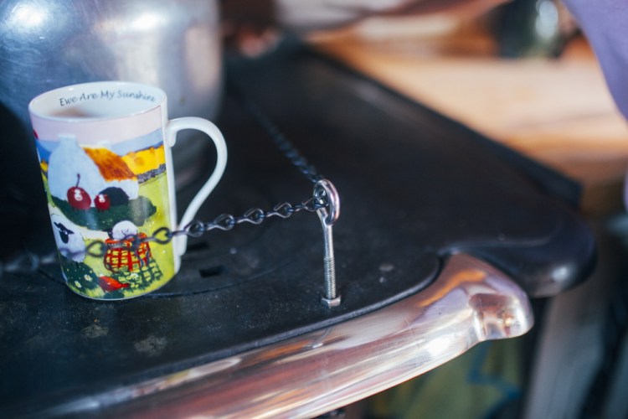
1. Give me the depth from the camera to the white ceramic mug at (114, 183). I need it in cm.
It's roughly 46.5cm from the lens.
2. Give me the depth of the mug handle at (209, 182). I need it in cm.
It's roughly 51.2cm from the lens.
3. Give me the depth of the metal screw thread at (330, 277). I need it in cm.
It's roughly 49.4cm from the lens.
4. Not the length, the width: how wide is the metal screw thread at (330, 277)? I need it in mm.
Something like 5mm.
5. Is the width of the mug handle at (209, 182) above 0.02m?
Yes
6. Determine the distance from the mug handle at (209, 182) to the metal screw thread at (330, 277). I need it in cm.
roughly 8.6cm
